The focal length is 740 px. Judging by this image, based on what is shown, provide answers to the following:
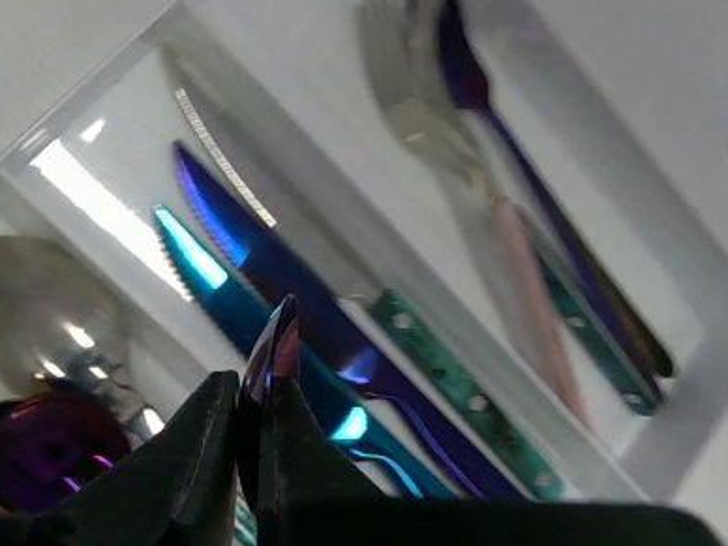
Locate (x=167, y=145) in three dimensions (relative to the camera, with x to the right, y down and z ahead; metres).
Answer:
(-0.068, -0.044, 0.250)

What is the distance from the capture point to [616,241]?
33.5cm

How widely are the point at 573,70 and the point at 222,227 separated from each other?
0.150 m

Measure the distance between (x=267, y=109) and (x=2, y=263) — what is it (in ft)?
0.332

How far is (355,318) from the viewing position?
27.6 cm

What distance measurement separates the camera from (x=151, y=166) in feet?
0.812

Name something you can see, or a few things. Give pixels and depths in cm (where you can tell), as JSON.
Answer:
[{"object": "purple-tipped utensil", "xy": [276, 349]}, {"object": "purple spoon", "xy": [47, 456], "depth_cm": 20.1}, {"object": "teal-speckled handle", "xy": [460, 391], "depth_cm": 28.7}, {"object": "pink fork handle", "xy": [526, 297], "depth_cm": 29.7}, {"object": "silver spoon", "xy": [27, 297], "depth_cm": 22.3}, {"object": "purple fork handle", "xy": [535, 188], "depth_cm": 31.2}]

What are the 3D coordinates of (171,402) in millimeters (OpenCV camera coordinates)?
(-66, 44, 244)

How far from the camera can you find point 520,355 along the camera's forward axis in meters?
0.301

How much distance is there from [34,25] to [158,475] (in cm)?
20.1

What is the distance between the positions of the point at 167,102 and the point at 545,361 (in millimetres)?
177

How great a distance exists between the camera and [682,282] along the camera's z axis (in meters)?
0.347

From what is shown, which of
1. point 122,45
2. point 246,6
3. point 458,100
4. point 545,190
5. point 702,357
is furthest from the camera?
point 702,357

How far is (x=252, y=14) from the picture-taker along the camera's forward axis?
268 mm

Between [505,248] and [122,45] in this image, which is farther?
[505,248]

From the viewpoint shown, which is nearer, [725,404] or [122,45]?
[122,45]

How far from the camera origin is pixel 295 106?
273mm

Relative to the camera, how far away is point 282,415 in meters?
0.116
